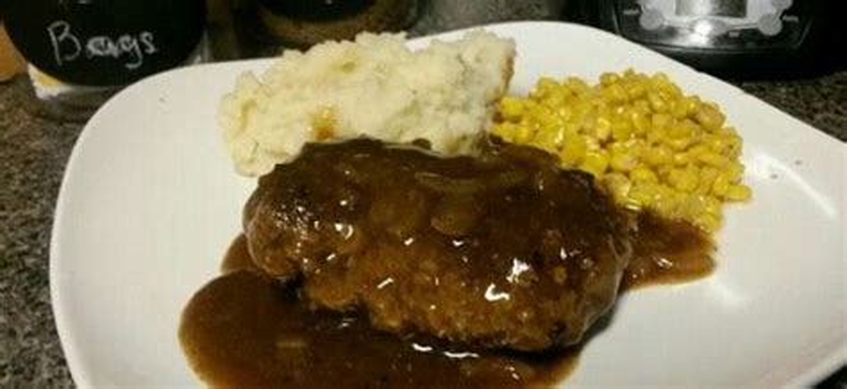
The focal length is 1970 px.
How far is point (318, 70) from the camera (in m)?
0.739
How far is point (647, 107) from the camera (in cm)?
73.9
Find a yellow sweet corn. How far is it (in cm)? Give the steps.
Location: (635, 141)
Opposite edges: (504, 97), (749, 188)
Span in the image = √((749 − 504)² + (188 − 97)²) = 261 px
Physical span ≈ 9.7 cm
Depth = focal length × physical span ÷ span in the image = 1970 × 9.7 ÷ 261 = 73.2 cm
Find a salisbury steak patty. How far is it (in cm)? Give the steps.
Location: (442, 240)
Opposite edges: (245, 211), (624, 264)
Span in the image = √((624 − 245)² + (264 − 211)²) = 383 px
Physical span ≈ 12.5 cm
Depth = focal length × physical span ÷ span in the image = 1970 × 12.5 ÷ 383 = 64.3 cm
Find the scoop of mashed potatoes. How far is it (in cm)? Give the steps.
Location: (365, 95)
Opposite edges: (222, 120), (508, 74)
Span in the image = √((508 − 222)² + (120 − 74)²) = 290 px
Physical span ≈ 10.8 cm
Depth = focal length × physical span ÷ span in the image = 1970 × 10.8 ÷ 290 = 73.4 cm
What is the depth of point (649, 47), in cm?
79.9
